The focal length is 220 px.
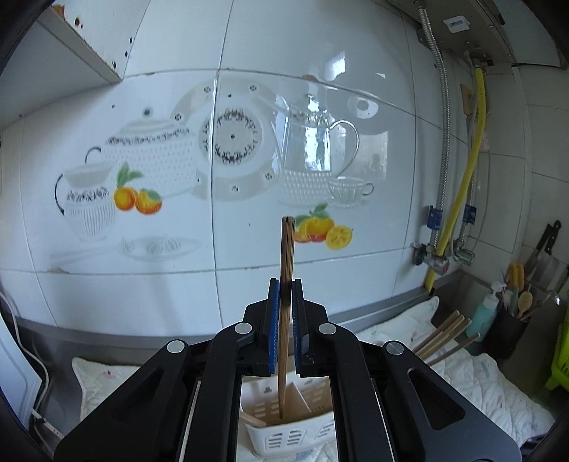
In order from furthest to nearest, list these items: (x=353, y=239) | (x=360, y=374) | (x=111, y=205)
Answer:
(x=353, y=239) → (x=111, y=205) → (x=360, y=374)

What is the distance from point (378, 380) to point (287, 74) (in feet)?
0.990

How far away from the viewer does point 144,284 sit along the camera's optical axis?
0.780 feet

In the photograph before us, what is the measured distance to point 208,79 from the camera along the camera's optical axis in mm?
199

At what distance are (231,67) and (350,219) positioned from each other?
0.263m

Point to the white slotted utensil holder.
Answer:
(285, 437)

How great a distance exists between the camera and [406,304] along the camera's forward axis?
392mm

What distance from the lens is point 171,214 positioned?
0.754 ft

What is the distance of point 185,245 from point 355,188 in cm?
24.2

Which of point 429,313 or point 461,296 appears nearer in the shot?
point 429,313

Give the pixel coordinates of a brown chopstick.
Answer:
(287, 249)

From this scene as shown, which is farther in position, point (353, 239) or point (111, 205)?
point (353, 239)

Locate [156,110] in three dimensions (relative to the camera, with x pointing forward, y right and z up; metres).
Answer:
(0.190, -0.148, 0.136)

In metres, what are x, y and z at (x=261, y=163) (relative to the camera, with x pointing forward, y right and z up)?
(0.250, -0.030, 0.078)

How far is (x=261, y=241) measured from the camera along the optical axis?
0.277m

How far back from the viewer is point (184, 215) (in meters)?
0.236

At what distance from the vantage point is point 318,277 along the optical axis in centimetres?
32.3

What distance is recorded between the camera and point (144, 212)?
218mm

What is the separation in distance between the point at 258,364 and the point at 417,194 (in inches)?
15.70
